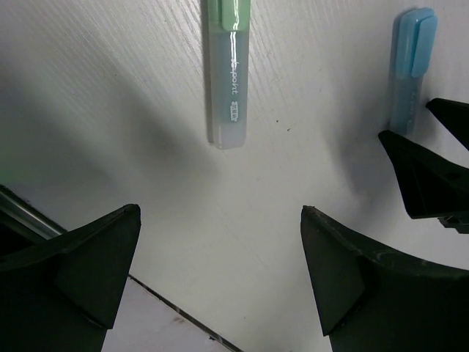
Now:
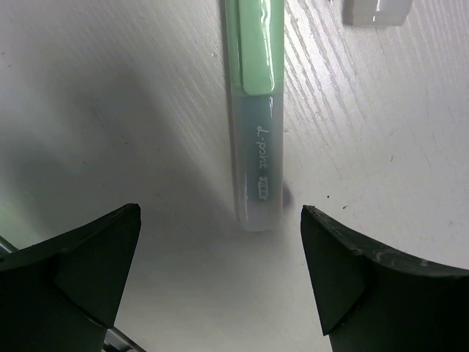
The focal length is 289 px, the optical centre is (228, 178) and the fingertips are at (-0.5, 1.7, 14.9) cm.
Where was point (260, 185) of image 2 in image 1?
[232, 109]
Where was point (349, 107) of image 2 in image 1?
[292, 47]
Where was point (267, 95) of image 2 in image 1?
[239, 32]
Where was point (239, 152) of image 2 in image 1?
[215, 81]
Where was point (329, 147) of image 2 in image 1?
[278, 79]
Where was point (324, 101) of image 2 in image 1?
[275, 41]
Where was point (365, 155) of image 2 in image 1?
[303, 86]
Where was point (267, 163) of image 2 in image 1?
[237, 90]
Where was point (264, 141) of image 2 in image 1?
[236, 71]
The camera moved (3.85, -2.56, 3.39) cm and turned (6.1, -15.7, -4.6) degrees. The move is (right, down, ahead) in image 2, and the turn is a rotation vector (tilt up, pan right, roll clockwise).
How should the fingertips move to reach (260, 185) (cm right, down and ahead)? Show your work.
Match in image 1: (232, 109)
Lens distortion: small
Corrected for the turn = (232, 109) rotated by (-6.1, 15.7, 4.6) degrees = (317, 142)
Shift in x = 317 - 260 = 57 px
Pixels from centre = 317 - 228 = 89 px
Depth = (focal length * move right - pixels from centre * move ahead) / shift = (289 * 3.85 - 89 * 3.39) / 57 = (1112.65 - 301.71) / 57 = 810.94 / 57 = 14.2 cm
Right of the camera = (x - centre x) * depth / focal length = (260 - 228) * 14.2 / 289 = 1.6 cm
Down from the camera = (y - centre y) * depth / focal length = (185 - 178) * 14.2 / 289 = 0.3 cm
Offset = (right, down, depth) - fingertips = (1.6, 0.3, 14.2) - (-0.5, 1.7, 14.9) = (2.1, -1.4, -0.7) cm
Between the fingers? maybe
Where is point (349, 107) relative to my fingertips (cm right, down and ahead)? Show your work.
Match in image 1: (292, 47)
Lens distortion: small
Corrected for the turn = (292, 47) rotated by (-6.1, 15.7, 4.6) degrees = (388, 80)
Shift in x = 388 - 349 = 39 px
Pixels from centre = 388 - 228 = 160 px
Depth = (focal length * move right - pixels from centre * move ahead) / shift = (289 * 3.85 - 160 * 3.39) / 39 = (1112.65 - 542.4) / 39 = 570.25 / 39 = 14.6 cm
Right of the camera = (x - centre x) * depth / focal length = (349 - 228) * 14.6 / 289 = 6.1 cm
Down from the camera = (y - centre y) * depth / focal length = (107 - 178) * 14.6 / 289 = -3.6 cm
Offset = (right, down, depth) - fingertips = (6.1, -3.6, 14.6) - (-0.5, 1.7, 14.9) = (6.6, -5.3, -0.3) cm
Between the fingers? no
